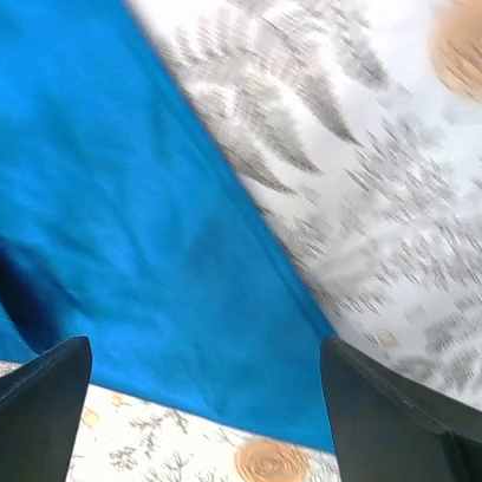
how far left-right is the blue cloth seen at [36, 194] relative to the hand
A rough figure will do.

78 mm left, approximately.

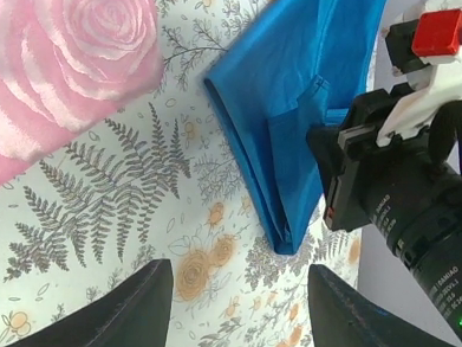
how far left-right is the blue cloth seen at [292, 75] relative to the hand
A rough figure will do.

48 mm right, approximately.

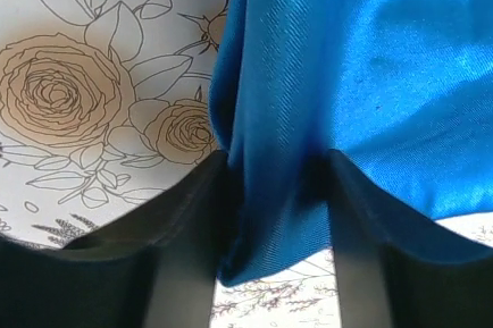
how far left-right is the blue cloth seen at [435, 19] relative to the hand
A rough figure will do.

49 mm right, approximately.

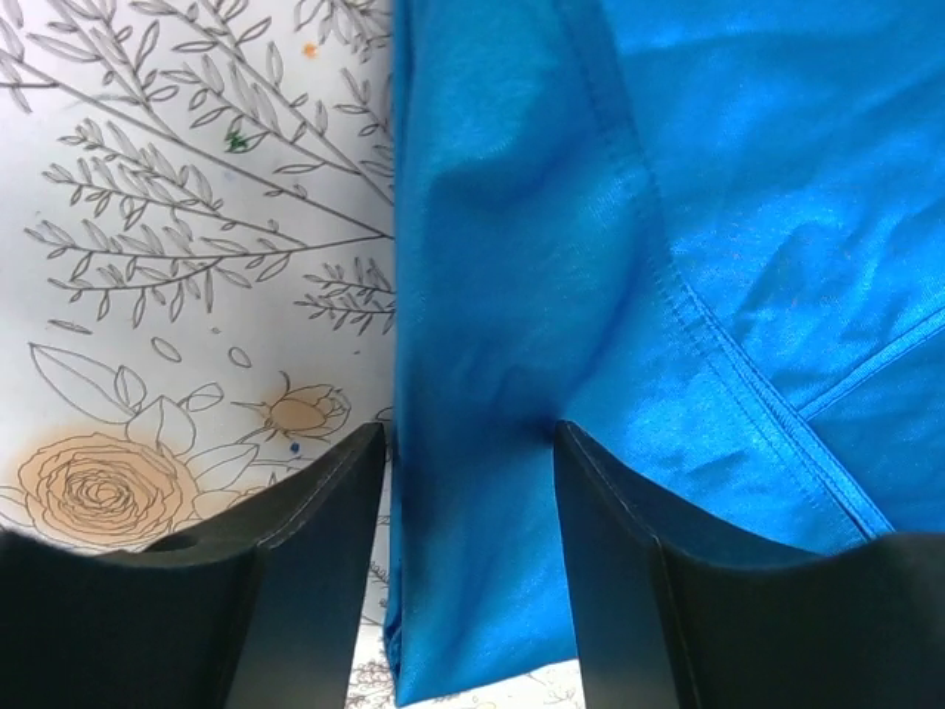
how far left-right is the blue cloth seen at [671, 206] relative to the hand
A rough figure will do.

46 mm right, approximately.

